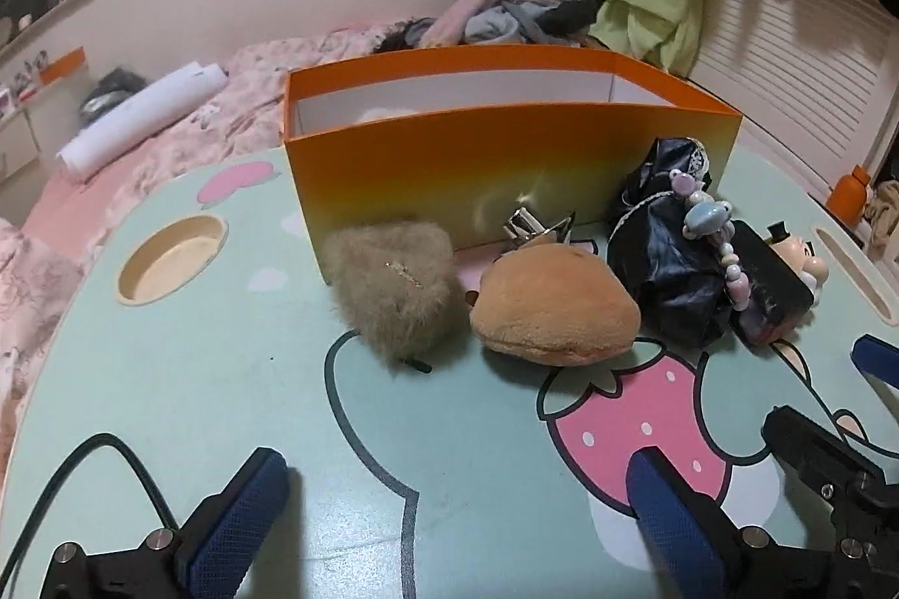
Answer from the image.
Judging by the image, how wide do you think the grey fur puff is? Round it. Approximately 4 centimeters.
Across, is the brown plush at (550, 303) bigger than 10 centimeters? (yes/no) No.
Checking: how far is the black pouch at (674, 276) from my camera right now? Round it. Approximately 12 centimeters.
